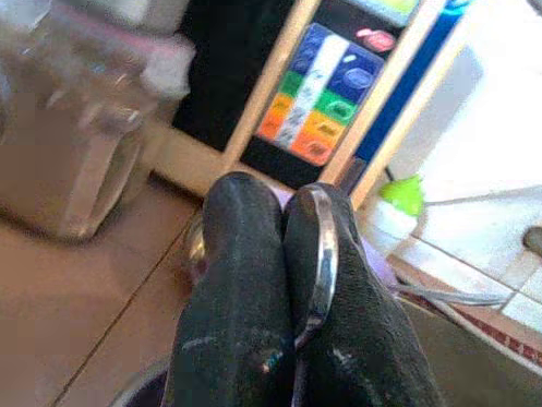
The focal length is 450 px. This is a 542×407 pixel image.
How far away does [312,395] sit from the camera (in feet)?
0.205

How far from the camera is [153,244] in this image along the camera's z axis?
1.098 ft

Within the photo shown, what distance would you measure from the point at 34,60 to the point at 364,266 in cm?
23.6

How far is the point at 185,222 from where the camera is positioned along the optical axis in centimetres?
38.4

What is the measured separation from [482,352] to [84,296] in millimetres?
460

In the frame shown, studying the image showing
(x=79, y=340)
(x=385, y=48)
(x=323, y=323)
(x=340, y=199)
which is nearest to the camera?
(x=323, y=323)

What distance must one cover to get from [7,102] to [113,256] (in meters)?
0.120

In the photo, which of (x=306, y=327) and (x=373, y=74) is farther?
(x=373, y=74)

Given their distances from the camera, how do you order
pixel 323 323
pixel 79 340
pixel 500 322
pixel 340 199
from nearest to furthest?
1. pixel 323 323
2. pixel 340 199
3. pixel 79 340
4. pixel 500 322

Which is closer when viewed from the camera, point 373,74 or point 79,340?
point 79,340

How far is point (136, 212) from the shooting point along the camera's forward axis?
359 millimetres

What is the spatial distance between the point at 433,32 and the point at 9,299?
1.141ft

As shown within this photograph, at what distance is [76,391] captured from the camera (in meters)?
0.204

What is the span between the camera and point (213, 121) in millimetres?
379

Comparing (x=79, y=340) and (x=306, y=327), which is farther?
(x=79, y=340)

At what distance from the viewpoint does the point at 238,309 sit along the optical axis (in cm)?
6.1

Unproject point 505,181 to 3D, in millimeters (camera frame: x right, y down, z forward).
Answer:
(289, -27, 554)

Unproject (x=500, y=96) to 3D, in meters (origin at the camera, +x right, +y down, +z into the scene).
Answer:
(0.268, -0.126, 0.525)

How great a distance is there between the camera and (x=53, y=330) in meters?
0.226

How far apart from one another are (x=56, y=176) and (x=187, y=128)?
14.7 centimetres

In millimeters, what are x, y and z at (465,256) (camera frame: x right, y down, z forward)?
(256, 71, 592)

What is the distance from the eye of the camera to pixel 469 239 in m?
0.584

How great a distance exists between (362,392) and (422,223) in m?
0.553
